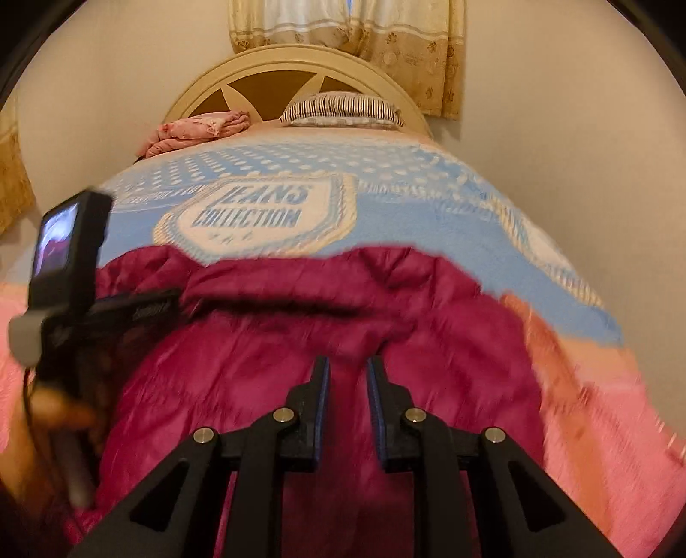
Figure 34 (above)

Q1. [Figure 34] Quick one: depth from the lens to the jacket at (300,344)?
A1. about 179mm

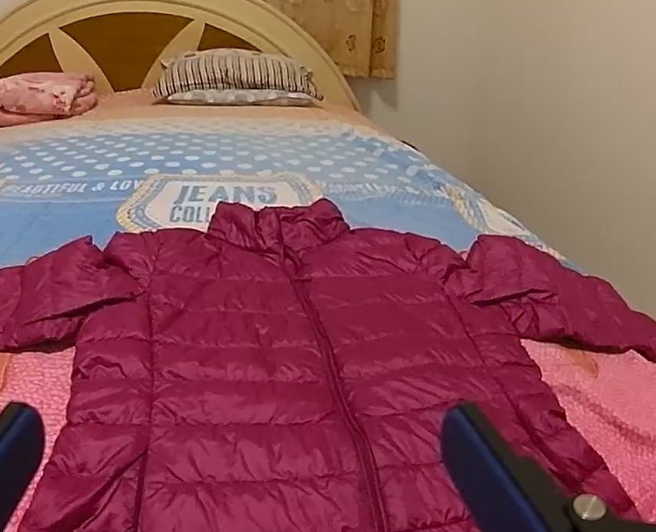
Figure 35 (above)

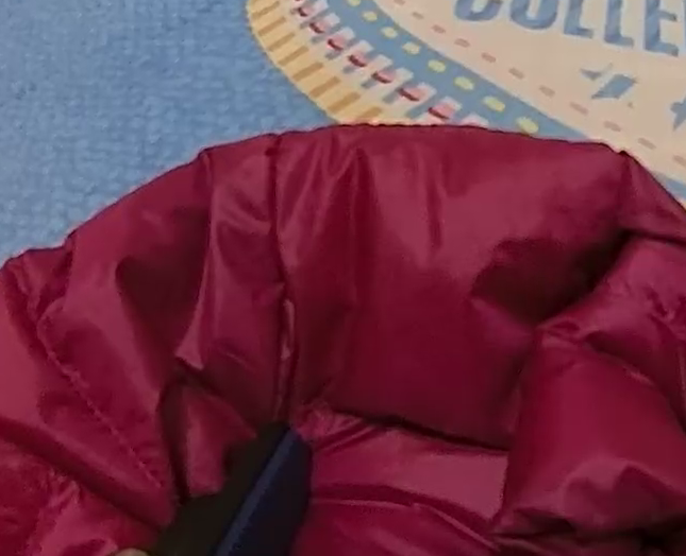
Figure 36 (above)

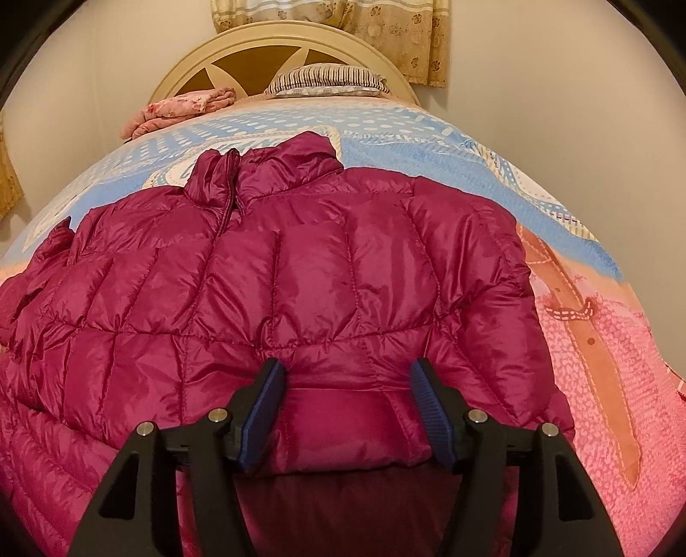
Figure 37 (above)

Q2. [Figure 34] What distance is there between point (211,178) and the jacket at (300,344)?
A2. about 543mm

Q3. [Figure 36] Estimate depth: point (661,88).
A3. about 177mm

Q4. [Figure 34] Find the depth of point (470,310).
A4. about 189mm

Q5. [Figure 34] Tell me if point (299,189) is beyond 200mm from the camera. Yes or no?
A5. yes

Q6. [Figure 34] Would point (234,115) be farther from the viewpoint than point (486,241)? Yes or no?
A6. yes

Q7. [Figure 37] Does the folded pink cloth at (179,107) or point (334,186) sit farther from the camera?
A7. the folded pink cloth at (179,107)

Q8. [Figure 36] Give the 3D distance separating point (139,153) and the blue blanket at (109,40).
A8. about 81mm

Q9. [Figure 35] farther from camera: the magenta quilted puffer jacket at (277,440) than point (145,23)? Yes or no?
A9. no

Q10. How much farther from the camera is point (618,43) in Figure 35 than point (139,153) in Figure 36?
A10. 1063mm

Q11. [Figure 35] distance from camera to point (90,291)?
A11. about 395mm

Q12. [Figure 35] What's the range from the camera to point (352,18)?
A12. about 1759mm

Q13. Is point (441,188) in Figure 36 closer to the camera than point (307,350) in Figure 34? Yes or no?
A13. yes

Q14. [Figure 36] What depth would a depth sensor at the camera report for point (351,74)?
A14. about 196mm

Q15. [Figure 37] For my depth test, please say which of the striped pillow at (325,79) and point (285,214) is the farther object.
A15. the striped pillow at (325,79)

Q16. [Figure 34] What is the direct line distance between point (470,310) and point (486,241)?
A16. about 197mm

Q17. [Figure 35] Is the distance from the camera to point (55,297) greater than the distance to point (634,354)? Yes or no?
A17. no

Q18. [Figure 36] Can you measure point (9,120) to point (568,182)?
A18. about 199mm

